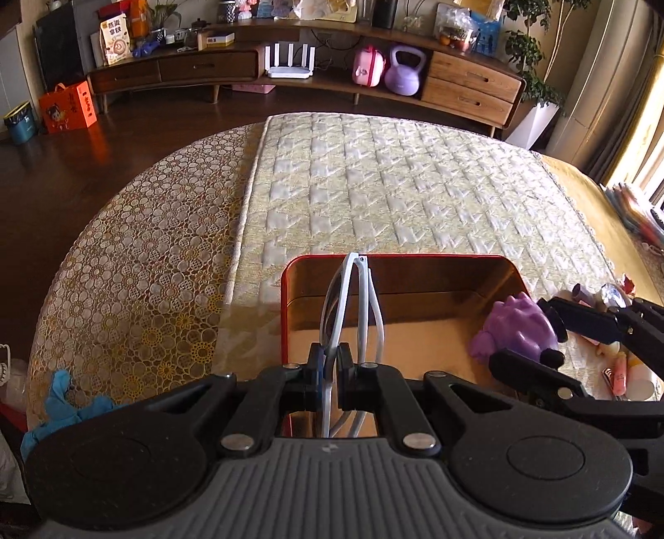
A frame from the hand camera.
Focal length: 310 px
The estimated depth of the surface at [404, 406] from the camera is 7 centimeters.
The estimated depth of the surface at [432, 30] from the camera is 125 centimeters.
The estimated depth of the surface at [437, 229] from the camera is 32 centimeters.
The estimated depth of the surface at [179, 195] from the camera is 33 centimeters.
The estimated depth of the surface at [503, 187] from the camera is 40 centimeters.
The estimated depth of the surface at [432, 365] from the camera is 23 centimeters.
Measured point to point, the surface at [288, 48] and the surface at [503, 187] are 151 centimeters apart.
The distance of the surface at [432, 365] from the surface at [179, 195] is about 32 centimeters.
